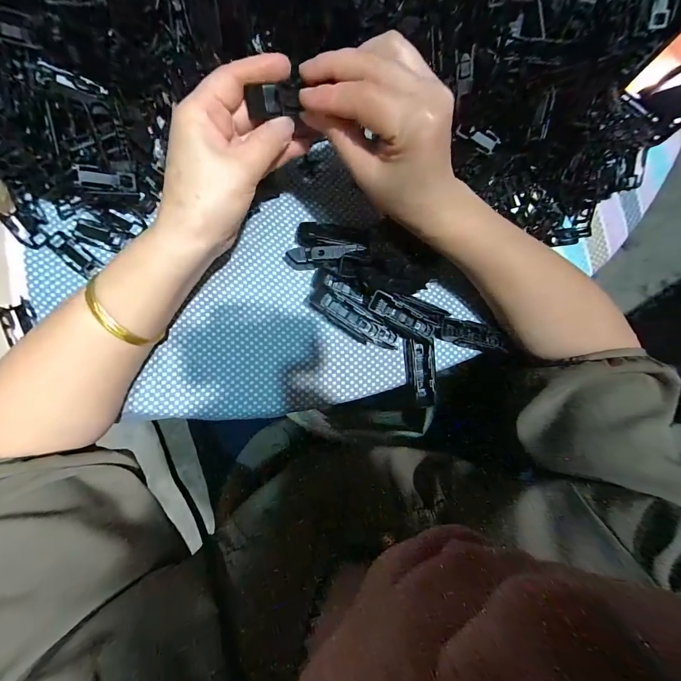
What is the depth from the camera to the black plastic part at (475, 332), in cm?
30.0
